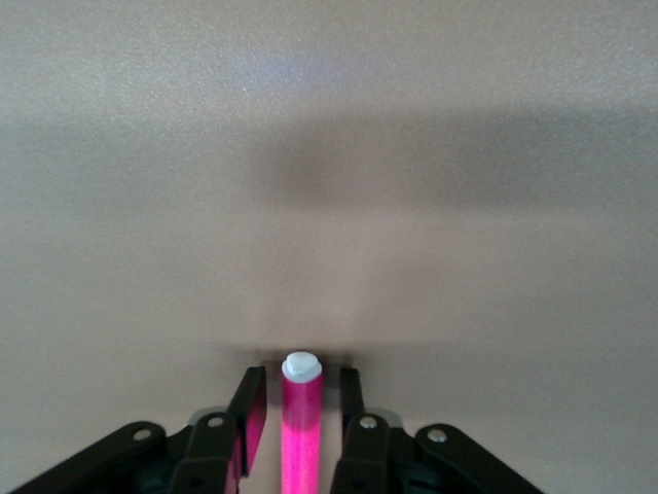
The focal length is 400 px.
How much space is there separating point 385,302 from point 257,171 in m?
0.07

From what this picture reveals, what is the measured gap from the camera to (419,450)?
10.8cm

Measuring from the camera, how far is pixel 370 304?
14.7 centimetres

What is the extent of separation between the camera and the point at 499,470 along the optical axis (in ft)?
0.32

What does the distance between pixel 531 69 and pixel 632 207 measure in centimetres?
5.7

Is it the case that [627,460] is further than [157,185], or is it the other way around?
[627,460]

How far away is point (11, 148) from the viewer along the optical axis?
0.453 ft

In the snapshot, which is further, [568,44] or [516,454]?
[516,454]

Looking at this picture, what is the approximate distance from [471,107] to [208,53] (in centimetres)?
8.4

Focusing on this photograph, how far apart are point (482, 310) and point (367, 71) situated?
0.09 m

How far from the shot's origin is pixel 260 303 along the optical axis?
15.0 cm

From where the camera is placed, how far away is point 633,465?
0.525ft

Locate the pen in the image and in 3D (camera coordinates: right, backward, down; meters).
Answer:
(302, 422), at (-0.010, -0.141, 0.062)

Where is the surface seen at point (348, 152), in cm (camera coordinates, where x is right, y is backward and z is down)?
(0.5, -13.1, -3.1)

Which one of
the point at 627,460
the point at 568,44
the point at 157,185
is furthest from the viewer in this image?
the point at 627,460

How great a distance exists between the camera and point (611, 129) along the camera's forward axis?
0.12 m

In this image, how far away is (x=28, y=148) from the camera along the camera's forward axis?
138 millimetres

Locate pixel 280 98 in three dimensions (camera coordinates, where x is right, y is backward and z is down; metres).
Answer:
(-0.016, -0.127, -0.048)
